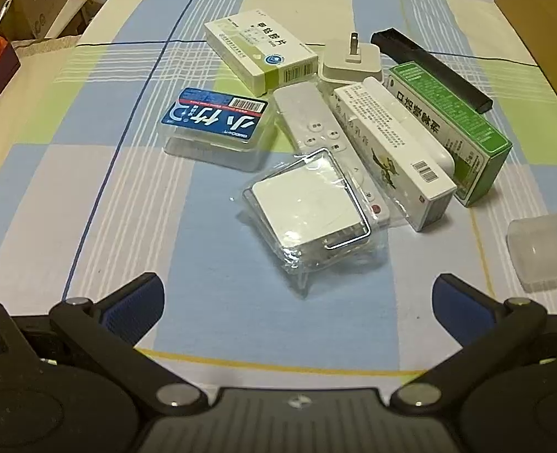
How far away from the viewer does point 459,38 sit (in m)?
0.44

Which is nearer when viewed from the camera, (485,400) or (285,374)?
(485,400)

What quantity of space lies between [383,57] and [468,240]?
234mm

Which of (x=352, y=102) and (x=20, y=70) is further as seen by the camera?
(x=20, y=70)

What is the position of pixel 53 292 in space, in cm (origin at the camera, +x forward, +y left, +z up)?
(25.5, 15.7, -5.0)

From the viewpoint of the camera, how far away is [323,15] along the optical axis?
18.02 inches

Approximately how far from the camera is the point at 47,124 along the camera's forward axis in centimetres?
35.2

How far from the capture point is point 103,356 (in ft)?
0.24

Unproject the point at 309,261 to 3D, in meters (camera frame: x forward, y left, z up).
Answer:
(0.242, -0.018, -0.021)

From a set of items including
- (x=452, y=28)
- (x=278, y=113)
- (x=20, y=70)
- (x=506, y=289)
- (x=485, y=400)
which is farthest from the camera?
(x=20, y=70)

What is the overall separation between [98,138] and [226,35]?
16.8 centimetres

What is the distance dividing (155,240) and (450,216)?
21.7 centimetres

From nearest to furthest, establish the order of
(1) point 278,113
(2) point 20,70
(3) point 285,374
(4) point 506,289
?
(3) point 285,374, (4) point 506,289, (1) point 278,113, (2) point 20,70

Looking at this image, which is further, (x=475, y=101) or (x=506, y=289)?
(x=475, y=101)

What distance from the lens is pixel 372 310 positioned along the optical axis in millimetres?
252

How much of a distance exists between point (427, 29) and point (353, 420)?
506 mm

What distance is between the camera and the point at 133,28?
0.45 m

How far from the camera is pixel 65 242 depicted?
0.914 ft

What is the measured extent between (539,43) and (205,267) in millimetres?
464

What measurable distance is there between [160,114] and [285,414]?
34.1 cm

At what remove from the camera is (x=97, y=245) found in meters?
0.28

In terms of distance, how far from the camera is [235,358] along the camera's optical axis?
23.6 cm

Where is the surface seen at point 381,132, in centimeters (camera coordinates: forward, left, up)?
(28.7, -7.5, 6.8)
